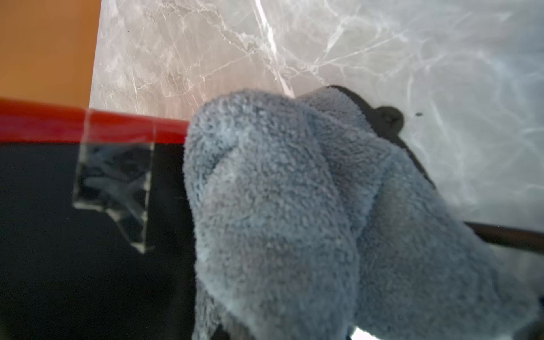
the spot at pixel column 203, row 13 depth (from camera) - 18cm
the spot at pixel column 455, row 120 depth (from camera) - 9cm
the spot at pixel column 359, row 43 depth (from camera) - 11cm
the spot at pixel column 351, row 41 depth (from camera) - 11cm
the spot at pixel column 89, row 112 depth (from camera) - 6cm
